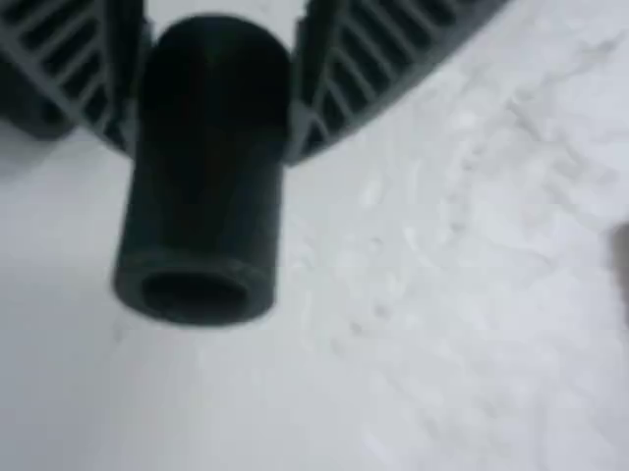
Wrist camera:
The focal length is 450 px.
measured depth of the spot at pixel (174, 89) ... 0.093 m
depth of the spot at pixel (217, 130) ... 0.090 m
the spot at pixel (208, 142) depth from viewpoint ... 0.089 m
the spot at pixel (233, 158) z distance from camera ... 0.090 m
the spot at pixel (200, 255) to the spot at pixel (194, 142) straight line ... 0.023 m
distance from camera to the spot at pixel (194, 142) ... 0.089 m
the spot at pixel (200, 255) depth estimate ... 0.083 m
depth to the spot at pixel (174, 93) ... 0.093 m
